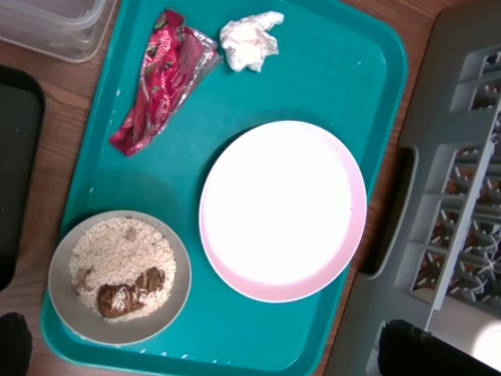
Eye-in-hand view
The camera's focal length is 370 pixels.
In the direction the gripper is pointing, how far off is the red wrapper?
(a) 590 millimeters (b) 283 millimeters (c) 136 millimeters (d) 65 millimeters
(b) 283 millimeters
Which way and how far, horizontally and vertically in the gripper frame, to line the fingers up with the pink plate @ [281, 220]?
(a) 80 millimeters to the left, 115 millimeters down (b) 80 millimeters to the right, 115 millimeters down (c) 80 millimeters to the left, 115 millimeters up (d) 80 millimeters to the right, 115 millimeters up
(b) 80 millimeters to the right, 115 millimeters down
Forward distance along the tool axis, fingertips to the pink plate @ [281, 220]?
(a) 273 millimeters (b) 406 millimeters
(a) 273 millimeters
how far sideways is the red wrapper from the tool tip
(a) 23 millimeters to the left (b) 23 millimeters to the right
(a) 23 millimeters to the left
